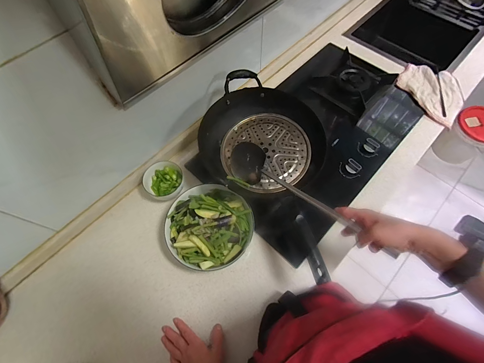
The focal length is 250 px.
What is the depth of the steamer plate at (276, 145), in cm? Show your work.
Opposite edges: (219, 153), (311, 153)
Physical size ≈ 25.1 cm
Apparent size = 311 - 219 = 92 px
Distance from the camera = focal length · physical size / apparent size = 250 · 25.1 / 92 = 68.2 cm
